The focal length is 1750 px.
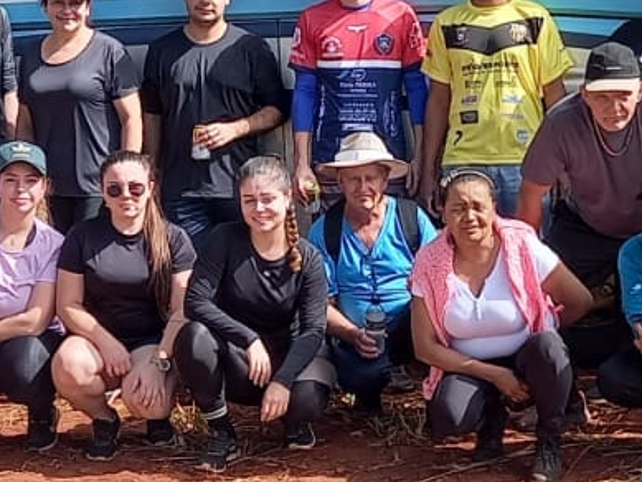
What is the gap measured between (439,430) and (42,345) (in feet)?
4.41

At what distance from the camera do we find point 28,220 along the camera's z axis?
5849 millimetres

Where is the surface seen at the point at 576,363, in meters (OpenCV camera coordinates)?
(0.84, 0.40, 5.69)

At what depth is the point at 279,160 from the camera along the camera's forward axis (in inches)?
229

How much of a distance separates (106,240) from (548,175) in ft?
4.81

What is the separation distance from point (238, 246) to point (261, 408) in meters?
0.53

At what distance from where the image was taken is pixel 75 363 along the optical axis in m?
5.73

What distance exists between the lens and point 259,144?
6.42 metres

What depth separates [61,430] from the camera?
6323 millimetres

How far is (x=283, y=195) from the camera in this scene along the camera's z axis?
5.60 m

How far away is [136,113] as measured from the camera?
621cm

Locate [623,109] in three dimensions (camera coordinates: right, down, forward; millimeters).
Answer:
(959, -416, 5487)

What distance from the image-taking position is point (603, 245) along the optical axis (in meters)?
5.78

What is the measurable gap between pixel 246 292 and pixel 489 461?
958 millimetres

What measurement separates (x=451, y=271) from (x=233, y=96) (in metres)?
1.18

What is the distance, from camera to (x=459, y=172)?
19.1 ft

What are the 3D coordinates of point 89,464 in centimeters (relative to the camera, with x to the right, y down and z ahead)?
(-76, 74, 585)

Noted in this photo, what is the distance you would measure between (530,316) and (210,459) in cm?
116
